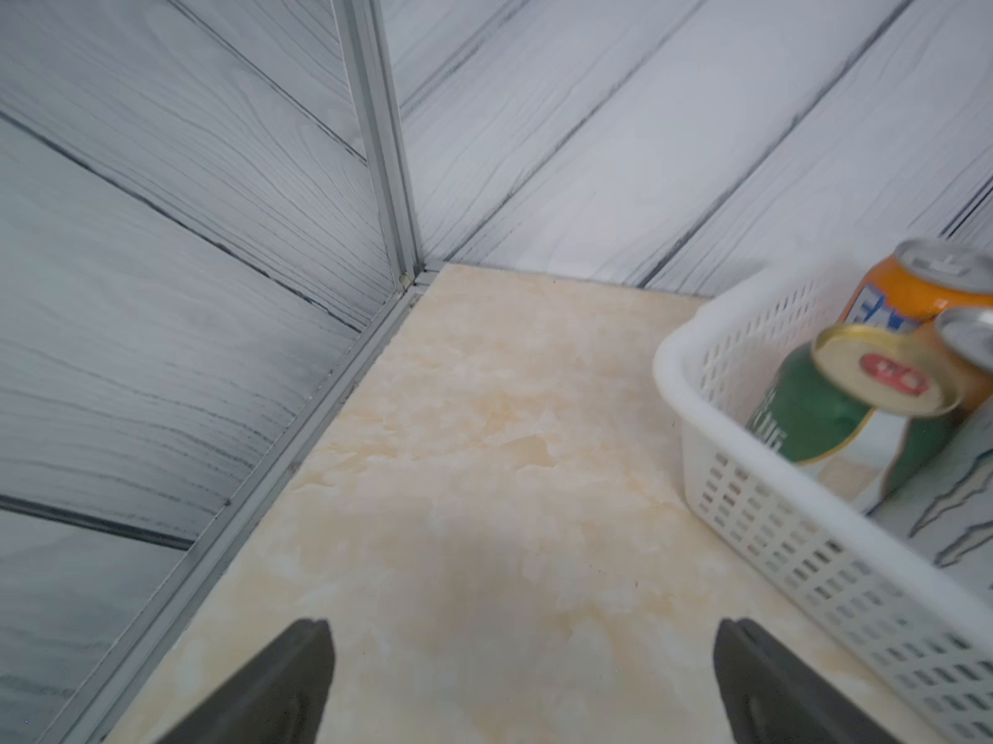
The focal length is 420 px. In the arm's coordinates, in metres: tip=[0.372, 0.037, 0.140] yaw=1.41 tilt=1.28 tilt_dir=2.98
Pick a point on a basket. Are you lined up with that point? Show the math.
Basket: pixel (802, 541)
Going straight down, the gripper lands at: (503, 734)
Gap right in the picture ≈ 0.133 m
Gap up in the picture ≈ 0.056 m
Picture right, in the arm's axes = (cos(yaw), sin(yaw)) = (cos(1.41), sin(1.41)) = (0.160, 0.987)
Picture up, in the arm's axes = (-sin(yaw), cos(yaw)) = (-0.987, 0.160)
Move = gap right × picture right + gap up × picture up = 0.133 × (0.160, 0.987) + 0.056 × (-0.987, 0.160) = (-0.034, 0.140) m
Target = tip + move = (0.372, 0.037) + (-0.034, 0.140) = (0.338, 0.177) m
Length of the move = √((-0.034)² + 0.140²) = 0.144 m
Lined up (within 0.02 m)? 0.144 ≥ 0.02, so no
